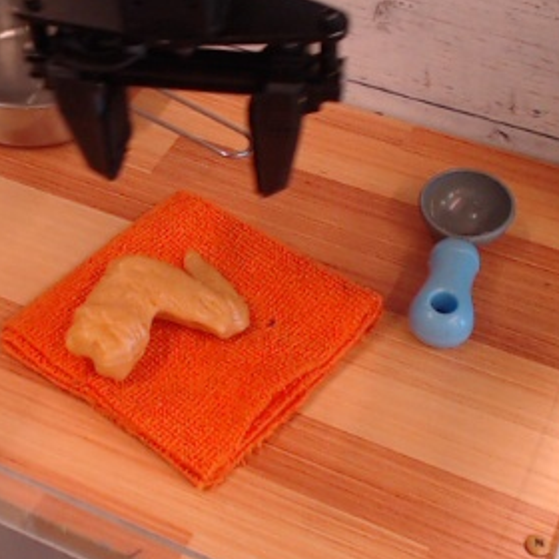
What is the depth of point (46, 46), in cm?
38.7
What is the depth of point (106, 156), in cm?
40.5
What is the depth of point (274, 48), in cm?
36.6
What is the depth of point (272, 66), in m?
0.366
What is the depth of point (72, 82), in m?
0.379
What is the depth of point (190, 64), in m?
0.376
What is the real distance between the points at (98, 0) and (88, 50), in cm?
1.9
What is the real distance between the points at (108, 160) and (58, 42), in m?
0.047
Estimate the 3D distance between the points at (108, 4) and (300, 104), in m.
0.066
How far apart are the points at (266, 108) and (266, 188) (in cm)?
3.7
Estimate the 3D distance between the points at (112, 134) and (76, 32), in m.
0.042
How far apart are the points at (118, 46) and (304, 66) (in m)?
0.060
